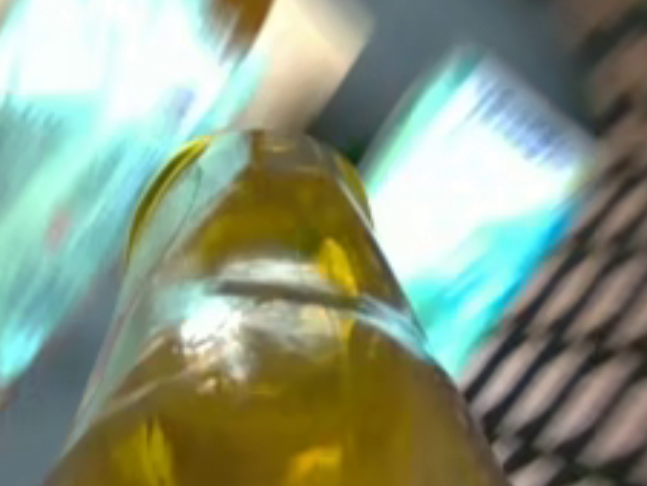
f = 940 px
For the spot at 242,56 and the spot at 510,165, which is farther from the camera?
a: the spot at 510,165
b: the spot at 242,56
b
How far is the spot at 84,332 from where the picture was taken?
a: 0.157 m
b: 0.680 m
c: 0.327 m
c
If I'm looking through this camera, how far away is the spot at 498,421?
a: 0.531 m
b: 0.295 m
b
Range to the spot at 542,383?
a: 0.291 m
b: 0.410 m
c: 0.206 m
a
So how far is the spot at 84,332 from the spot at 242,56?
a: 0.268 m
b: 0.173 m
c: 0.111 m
c
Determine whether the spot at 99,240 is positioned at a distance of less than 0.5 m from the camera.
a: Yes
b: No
a
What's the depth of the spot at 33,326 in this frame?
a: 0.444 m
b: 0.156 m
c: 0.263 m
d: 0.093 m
c
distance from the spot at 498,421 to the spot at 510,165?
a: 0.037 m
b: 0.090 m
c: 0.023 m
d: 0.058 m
b
